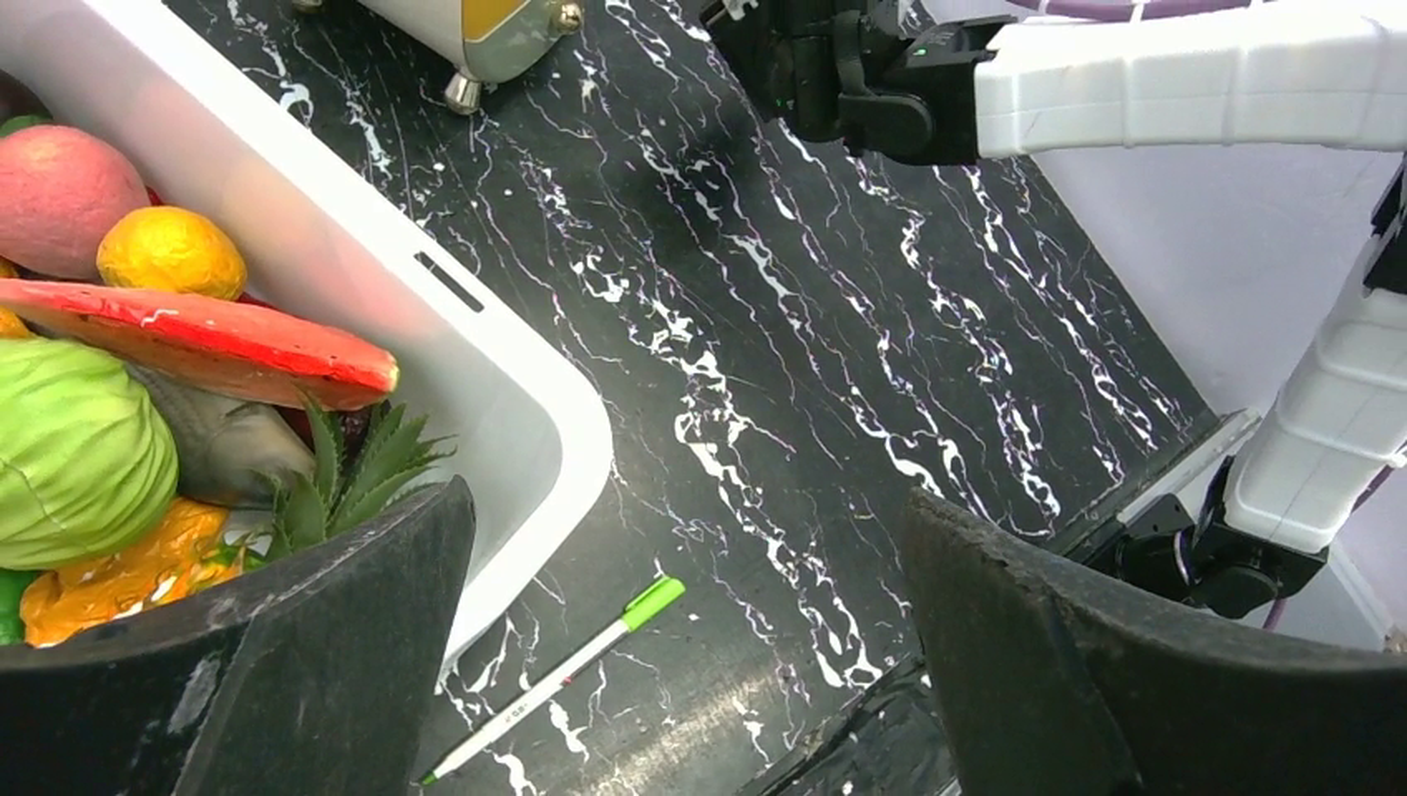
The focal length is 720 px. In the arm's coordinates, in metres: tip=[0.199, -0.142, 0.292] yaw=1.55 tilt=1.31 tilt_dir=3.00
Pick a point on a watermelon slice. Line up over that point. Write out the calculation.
Watermelon slice: at (256, 355)
Going straight down, the gripper lands at: (481, 629)
Error right in the image ≈ -0.119 m
Error up in the image ≈ 0.095 m
Image right, in the arm's axes = (cos(yaw), sin(yaw)) = (cos(1.55), sin(1.55)) = (0.021, 1.000)
Image up, in the arm's axes = (-sin(yaw), cos(yaw)) = (-1.000, 0.021)
Move = error right · image right + error up · image up = -0.119 · (0.021, 1.000) + 0.095 · (-1.000, 0.021) = (-0.097, -0.117) m
Goal = tip + move = (0.199, -0.142) + (-0.097, -0.117) = (0.102, -0.259) m
Length of the move = √((-0.097)² + (-0.117)²) = 0.152 m
Already lined up (within 0.02 m)? 0.152 ≥ 0.02, so no
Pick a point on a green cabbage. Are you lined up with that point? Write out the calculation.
Green cabbage: at (85, 435)
Going straight down, the gripper lands at: (481, 629)
Error right in the image ≈ -0.168 m
Error up in the image ≈ 0.054 m
Image right, in the arm's axes = (cos(yaw), sin(yaw)) = (cos(1.55), sin(1.55)) = (0.021, 1.000)
Image up, in the arm's axes = (-sin(yaw), cos(yaw)) = (-1.000, 0.021)
Move = error right · image right + error up · image up = -0.168 · (0.021, 1.000) + 0.054 · (-1.000, 0.021) = (-0.058, -0.167) m
Goal = tip + move = (0.199, -0.142) + (-0.058, -0.167) = (0.141, -0.309) m
Length of the move = √((-0.058)² + (-0.167)²) = 0.177 m
Lined up (within 0.02 m)? 0.177 ≥ 0.02, so no
